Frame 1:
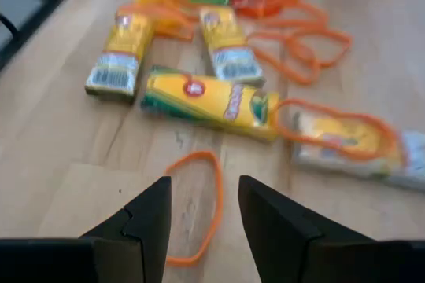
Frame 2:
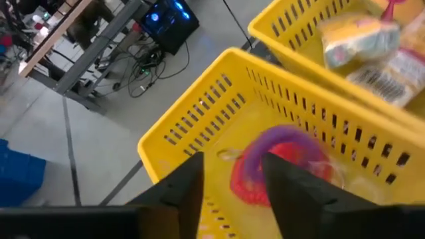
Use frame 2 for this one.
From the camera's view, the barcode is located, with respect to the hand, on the right.
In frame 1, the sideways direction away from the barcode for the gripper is right.
